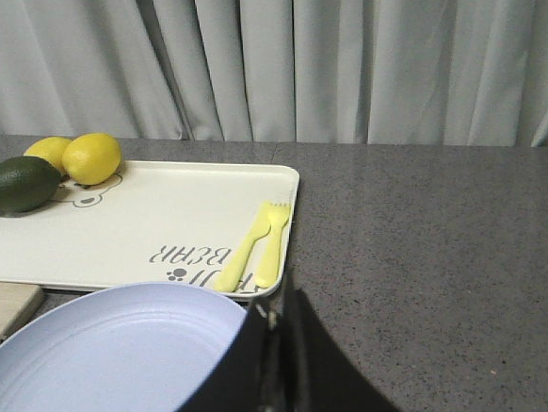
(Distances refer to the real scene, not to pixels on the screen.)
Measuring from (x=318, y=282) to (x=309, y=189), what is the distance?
0.18 metres

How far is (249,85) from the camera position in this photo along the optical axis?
70.8 centimetres

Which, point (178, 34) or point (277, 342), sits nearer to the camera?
point (277, 342)

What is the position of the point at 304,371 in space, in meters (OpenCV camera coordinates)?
(0.005, 0.028, 0.079)

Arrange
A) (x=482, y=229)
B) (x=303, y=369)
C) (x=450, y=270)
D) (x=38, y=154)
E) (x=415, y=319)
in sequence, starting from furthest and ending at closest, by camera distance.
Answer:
(x=38, y=154) → (x=482, y=229) → (x=450, y=270) → (x=415, y=319) → (x=303, y=369)

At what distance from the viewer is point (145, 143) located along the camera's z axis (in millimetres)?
757

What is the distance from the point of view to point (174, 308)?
1.346 ft

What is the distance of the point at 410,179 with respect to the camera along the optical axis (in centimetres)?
62.5

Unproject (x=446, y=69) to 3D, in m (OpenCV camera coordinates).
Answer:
(0.243, -0.192, 0.657)

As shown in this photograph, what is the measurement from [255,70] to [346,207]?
0.26 metres

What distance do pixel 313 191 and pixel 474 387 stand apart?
31.2cm

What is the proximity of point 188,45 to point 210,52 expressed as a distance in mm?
32

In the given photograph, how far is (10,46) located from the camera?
2.401ft

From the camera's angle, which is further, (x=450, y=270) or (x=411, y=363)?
(x=450, y=270)

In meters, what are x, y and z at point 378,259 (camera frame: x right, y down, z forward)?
(0.108, 0.056, 0.484)

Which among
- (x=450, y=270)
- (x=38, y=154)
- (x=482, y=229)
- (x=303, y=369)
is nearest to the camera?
(x=303, y=369)

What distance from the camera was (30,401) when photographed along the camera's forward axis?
35.5 centimetres

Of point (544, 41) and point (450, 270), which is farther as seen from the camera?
point (544, 41)

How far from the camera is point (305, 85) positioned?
0.69 meters

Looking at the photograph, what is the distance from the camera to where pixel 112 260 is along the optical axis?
49.1 cm

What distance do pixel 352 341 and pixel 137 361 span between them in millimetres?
178

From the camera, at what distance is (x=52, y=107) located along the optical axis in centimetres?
77.9

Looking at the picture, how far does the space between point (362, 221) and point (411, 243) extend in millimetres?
65
